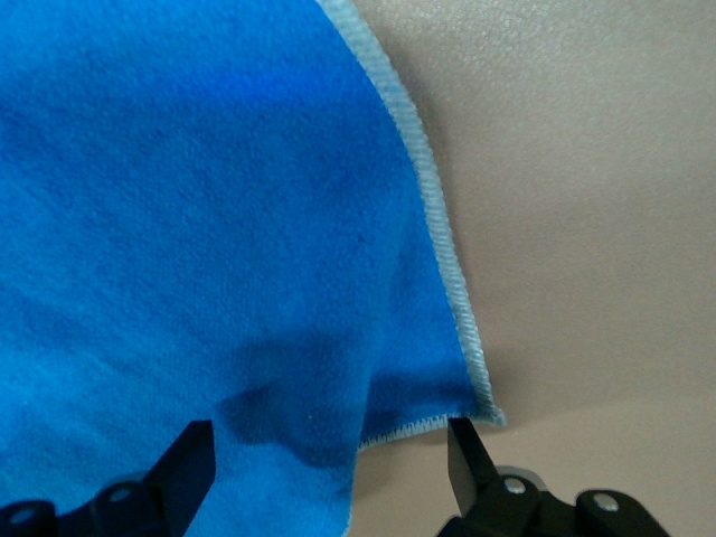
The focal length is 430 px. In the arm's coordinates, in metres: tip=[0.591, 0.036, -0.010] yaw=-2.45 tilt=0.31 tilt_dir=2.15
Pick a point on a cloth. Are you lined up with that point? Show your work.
Cloth: at (227, 246)
Going straight down, the gripper lands at: (331, 427)
Gap right in the picture ≈ -0.027 m
Gap up in the picture ≈ 0.077 m
Picture right, in the arm's axes = (cos(yaw), sin(yaw)) = (cos(-2.45), sin(-2.45)) = (-0.770, -0.638)
Picture up, in the arm's axes = (-sin(yaw), cos(yaw)) = (0.638, -0.770)
Move = gap right · picture right + gap up · picture up = -0.027 · (-0.770, -0.638) + 0.077 · (0.638, -0.770) = (0.070, -0.042) m
Target = tip + move = (0.591, 0.036) + (0.070, -0.042) = (0.661, -0.006) m
Distance to move = √(0.070² + (-0.042)²) = 0.082 m
Lined up (within 0.02 m)? 0.082 ≥ 0.02, so no
